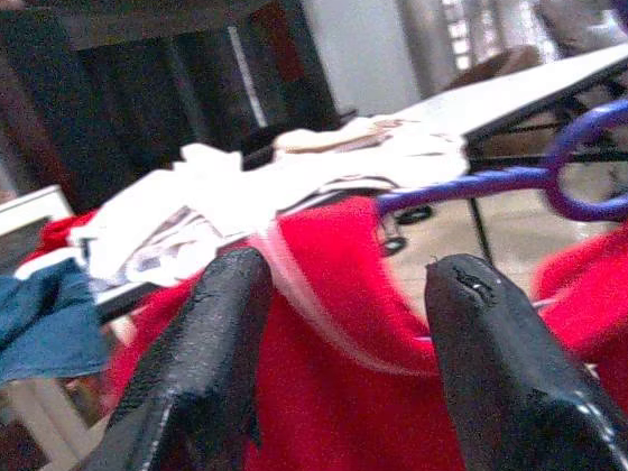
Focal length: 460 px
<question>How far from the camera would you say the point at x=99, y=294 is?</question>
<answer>563 millimetres.</answer>
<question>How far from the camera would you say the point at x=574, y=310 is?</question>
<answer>113 millimetres.</answer>
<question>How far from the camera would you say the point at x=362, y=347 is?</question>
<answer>113 millimetres.</answer>
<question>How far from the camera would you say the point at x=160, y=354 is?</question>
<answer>63 millimetres.</answer>
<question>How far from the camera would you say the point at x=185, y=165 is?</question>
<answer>729 millimetres.</answer>
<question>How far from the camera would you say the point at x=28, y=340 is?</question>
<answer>494 millimetres.</answer>
